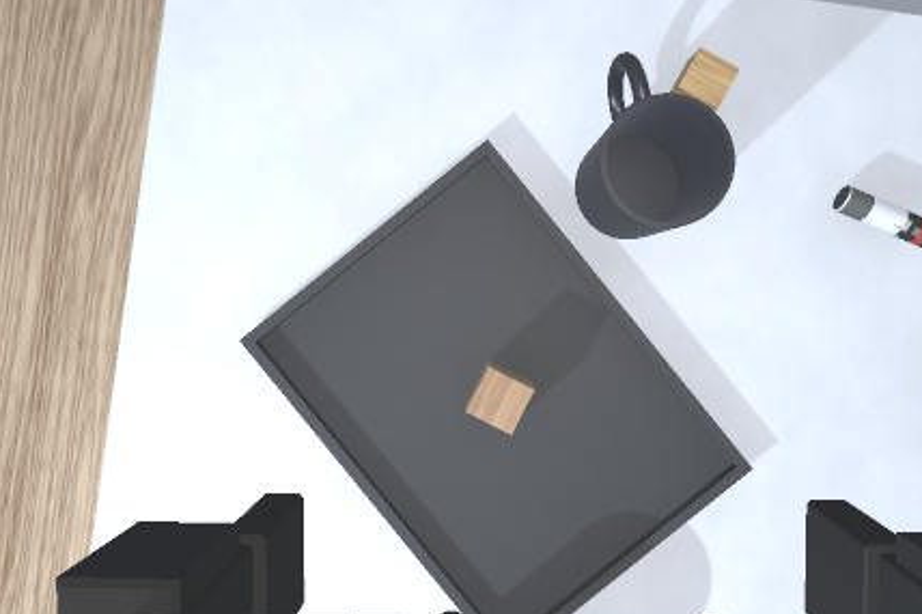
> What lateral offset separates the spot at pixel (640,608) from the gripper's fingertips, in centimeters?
8.4 cm to the right
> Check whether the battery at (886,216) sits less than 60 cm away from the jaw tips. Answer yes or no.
yes
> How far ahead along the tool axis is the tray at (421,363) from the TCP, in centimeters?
31.4 cm
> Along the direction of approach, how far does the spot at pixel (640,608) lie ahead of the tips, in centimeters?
32.0 cm
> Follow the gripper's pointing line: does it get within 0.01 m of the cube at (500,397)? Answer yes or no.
no
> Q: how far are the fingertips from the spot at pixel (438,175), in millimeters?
348 mm
